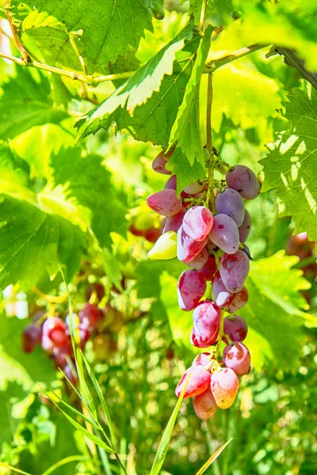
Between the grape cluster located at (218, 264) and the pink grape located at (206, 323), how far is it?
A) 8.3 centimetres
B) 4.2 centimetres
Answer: B
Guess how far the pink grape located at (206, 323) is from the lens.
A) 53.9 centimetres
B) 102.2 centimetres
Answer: A
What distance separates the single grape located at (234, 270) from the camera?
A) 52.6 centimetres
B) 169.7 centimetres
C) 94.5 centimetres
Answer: A
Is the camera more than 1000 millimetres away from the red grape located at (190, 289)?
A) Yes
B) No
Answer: B
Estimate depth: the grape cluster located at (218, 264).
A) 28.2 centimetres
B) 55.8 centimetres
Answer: B
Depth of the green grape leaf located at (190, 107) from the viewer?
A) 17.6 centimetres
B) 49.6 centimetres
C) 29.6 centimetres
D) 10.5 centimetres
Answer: B
